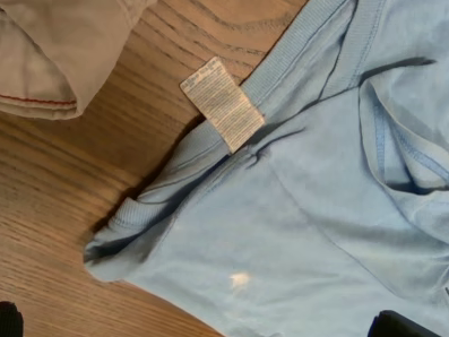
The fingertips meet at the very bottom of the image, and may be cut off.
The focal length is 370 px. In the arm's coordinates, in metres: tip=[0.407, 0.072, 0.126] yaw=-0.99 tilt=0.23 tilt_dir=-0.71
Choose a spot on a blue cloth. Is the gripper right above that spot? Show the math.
Blue cloth: pixel (379, 208)
Spot straight below the gripper: (147, 165)
Error right in the image ≈ 0.157 m
Error up in the image ≈ -0.037 m
Image right, in the arm's axes = (cos(yaw), sin(yaw)) = (cos(-0.99), sin(-0.99)) = (0.549, -0.836)
Image up, in the arm's axes = (-sin(yaw), cos(yaw)) = (0.836, 0.549)
Move = error right × image right + error up × image up = 0.157 × (0.549, -0.836) + (-0.037) × (0.836, 0.549) = (0.055, -0.152) m
Target = tip + move = (0.407, 0.072) + (0.055, -0.152) = (0.462, -0.080) m
Length of the move = √(0.055² + (-0.152)²) = 0.162 m
Lined up (within 0.02 m)? 0.162 ≥ 0.02, so no
